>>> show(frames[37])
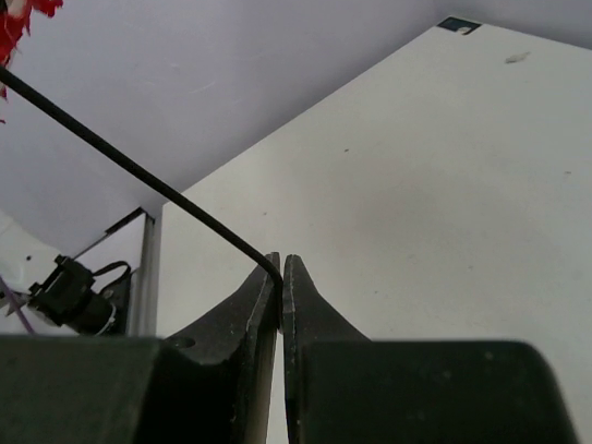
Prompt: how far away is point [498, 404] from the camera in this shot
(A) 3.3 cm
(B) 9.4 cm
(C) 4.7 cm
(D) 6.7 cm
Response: A

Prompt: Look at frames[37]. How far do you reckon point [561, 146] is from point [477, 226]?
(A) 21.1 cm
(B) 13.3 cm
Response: B

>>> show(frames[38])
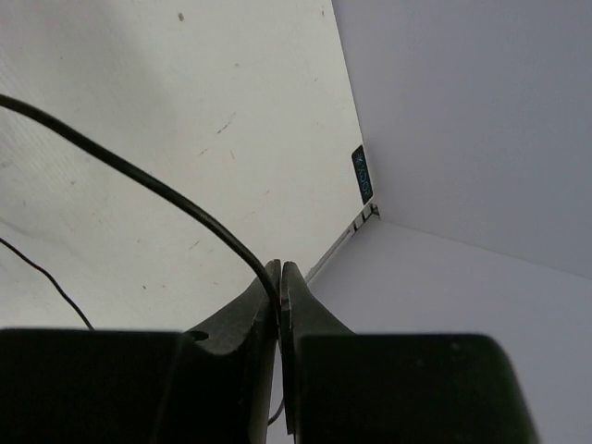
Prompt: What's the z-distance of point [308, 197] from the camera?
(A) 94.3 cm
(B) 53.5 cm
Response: B

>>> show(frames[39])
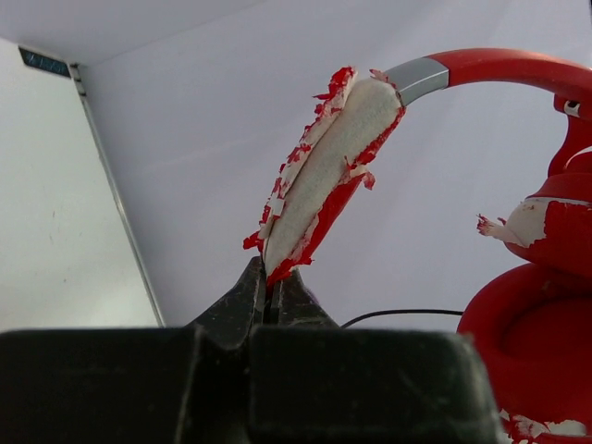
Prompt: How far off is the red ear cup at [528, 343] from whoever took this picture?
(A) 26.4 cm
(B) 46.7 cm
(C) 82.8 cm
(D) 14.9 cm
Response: D

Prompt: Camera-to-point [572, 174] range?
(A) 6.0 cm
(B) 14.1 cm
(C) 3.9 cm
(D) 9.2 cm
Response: B

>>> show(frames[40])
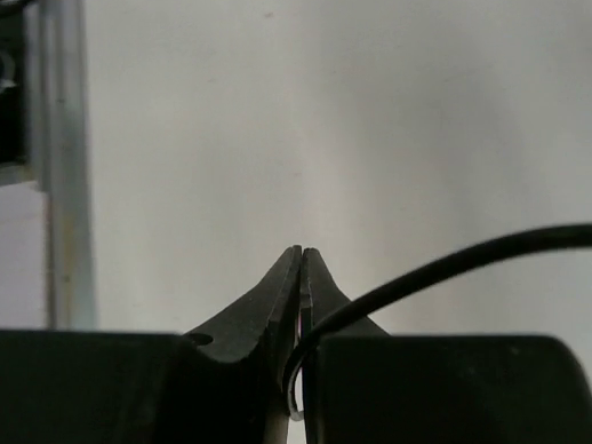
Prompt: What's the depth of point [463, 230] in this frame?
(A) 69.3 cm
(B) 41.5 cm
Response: B

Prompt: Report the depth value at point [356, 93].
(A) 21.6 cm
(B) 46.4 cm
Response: B

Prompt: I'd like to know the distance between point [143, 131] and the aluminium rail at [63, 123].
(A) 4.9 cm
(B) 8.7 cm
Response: B

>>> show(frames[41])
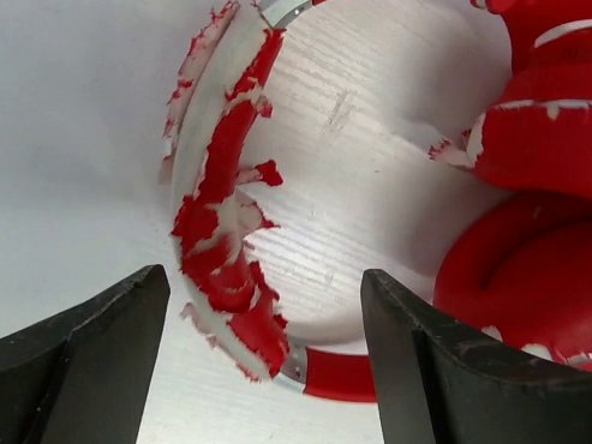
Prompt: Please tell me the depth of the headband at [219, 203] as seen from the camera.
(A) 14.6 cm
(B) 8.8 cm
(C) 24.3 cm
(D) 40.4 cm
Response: A

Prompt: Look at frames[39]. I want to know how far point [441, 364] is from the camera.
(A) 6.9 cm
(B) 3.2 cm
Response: B

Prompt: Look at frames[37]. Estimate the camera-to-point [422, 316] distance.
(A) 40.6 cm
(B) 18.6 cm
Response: A

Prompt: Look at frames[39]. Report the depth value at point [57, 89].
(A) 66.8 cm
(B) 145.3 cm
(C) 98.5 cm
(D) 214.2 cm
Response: A

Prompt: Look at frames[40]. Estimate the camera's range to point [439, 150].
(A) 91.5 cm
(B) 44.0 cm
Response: B

